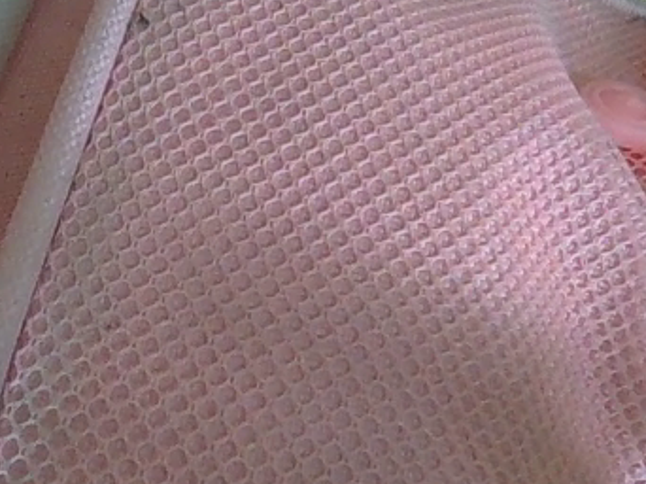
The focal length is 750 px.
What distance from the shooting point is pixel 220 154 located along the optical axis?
93 mm

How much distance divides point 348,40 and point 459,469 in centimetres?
5.8

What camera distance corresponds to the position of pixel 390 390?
0.294ft

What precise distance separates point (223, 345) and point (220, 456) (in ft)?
0.042

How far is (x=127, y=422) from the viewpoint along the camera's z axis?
0.078m

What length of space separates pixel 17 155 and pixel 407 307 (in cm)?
6.7

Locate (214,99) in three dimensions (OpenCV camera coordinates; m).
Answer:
(-0.014, -0.018, 0.096)

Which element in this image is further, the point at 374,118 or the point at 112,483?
the point at 374,118

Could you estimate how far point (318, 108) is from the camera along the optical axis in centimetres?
9.9

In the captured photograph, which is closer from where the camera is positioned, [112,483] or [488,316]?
[112,483]

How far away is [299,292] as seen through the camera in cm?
9.1

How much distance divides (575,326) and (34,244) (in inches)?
2.87

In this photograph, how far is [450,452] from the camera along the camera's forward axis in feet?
0.295

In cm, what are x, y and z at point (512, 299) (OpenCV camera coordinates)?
(2.5, 0.8, 10.1)

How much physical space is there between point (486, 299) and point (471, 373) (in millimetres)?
10

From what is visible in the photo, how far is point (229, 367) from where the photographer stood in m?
0.084

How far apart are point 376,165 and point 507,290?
0.080 ft

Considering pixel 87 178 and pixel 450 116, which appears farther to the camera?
pixel 450 116

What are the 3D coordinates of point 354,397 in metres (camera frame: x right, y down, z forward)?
(0.004, 0.019, 0.088)

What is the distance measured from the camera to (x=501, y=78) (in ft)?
0.374

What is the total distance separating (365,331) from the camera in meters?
0.092
